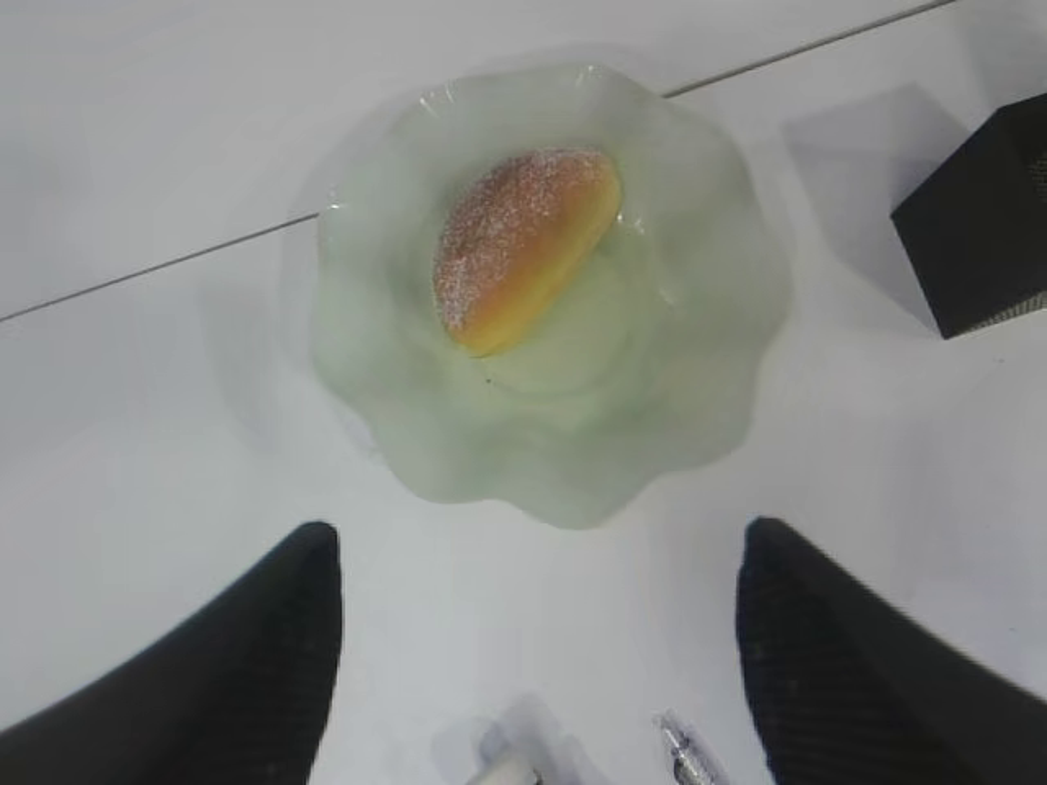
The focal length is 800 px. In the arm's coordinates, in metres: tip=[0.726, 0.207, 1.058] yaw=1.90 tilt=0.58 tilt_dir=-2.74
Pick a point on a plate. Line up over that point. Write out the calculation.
Plate: at (395, 444)
Going straight down, the gripper lands at: (556, 548)
Offset right in the image ≈ -0.072 m
Offset up in the image ≈ 0.046 m
Image right, in the arm's axes = (cos(yaw), sin(yaw)) = (cos(1.90), sin(1.90)) = (-0.323, 0.946)
Image up, in the arm's axes = (-sin(yaw), cos(yaw)) = (-0.946, -0.323)
Move = offset right × image right + offset up × image up = -0.072 × (-0.323, 0.946) + 0.046 × (-0.946, -0.323) = (-0.020, -0.083) m
New position = tip + move = (0.726, 0.207) + (-0.020, -0.083) = (0.706, 0.124) m
Distance to move = √((-0.020)² + (-0.083)²) = 0.085 m
Lined up to begin with (within 0.02 m)? 0.085 ≥ 0.02, so no
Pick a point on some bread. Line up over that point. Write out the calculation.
Bread: at (524, 246)
Going straight down, the gripper lands at: (556, 548)
Offset right in the image ≈ -0.014 m
Offset up in the image ≈ 0.133 m
Image right, in the arm's axes = (cos(yaw), sin(yaw)) = (cos(1.90), sin(1.90)) = (-0.323, 0.946)
Image up, in the arm's axes = (-sin(yaw), cos(yaw)) = (-0.946, -0.323)
Move = offset right × image right + offset up × image up = -0.014 × (-0.323, 0.946) + 0.133 × (-0.946, -0.323) = (-0.121, -0.056) m
New position = tip + move = (0.726, 0.207) + (-0.121, -0.056) = (0.605, 0.151) m
Distance to move = √((-0.121)² + (-0.056)²) = 0.133 m
Lined up to begin with (within 0.02 m)? 0.133 ≥ 0.02, so no
